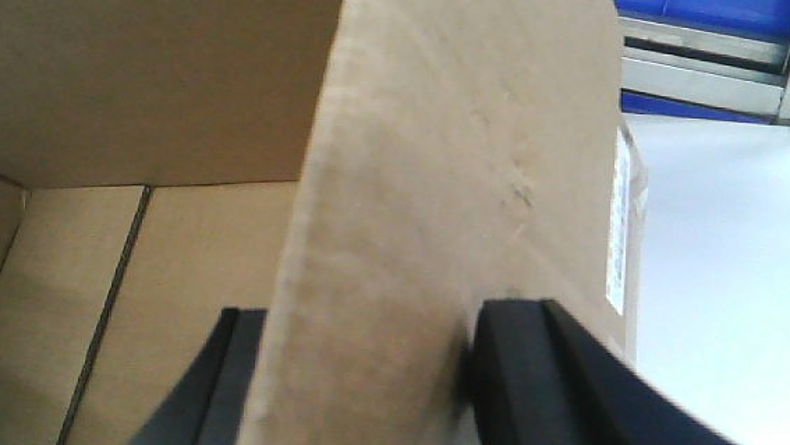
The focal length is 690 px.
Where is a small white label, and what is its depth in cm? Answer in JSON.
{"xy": [620, 208], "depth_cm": 24.0}
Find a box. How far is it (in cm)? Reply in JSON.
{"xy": [165, 20], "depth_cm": 21.8}
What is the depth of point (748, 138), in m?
0.775
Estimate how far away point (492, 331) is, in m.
0.094
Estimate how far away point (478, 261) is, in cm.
11.6
